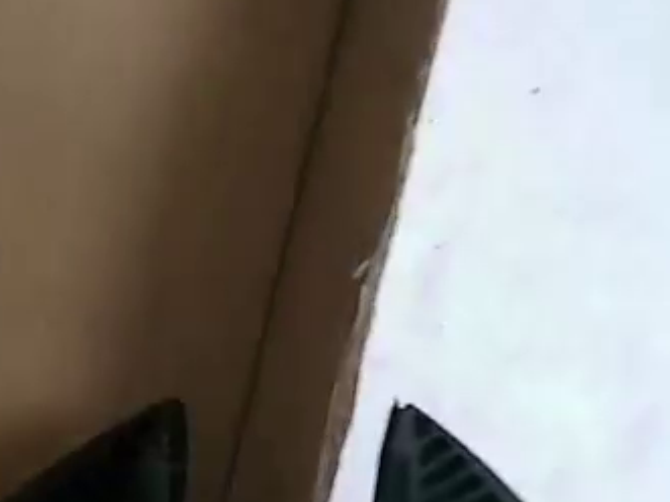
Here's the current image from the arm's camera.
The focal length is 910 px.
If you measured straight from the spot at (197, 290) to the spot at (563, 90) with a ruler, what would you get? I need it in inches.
around 3.5 inches
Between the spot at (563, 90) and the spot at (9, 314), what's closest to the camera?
the spot at (9, 314)
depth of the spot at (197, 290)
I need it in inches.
around 6.8 inches
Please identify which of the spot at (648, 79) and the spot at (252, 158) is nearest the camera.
the spot at (252, 158)
